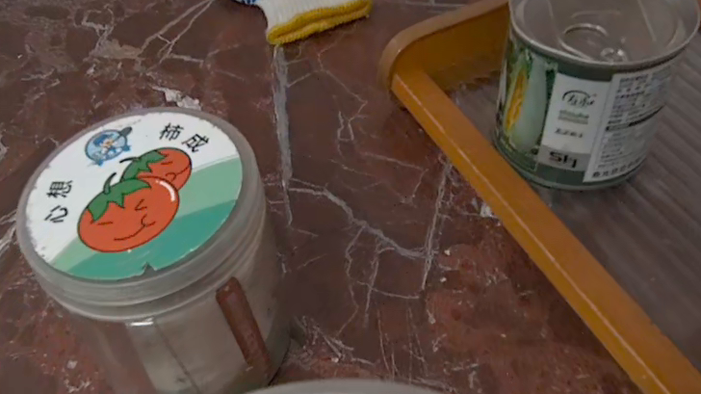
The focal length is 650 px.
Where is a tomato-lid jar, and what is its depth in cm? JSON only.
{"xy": [139, 218], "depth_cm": 21.5}
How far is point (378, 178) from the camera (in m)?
0.338
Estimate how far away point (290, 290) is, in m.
0.301
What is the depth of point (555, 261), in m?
0.263
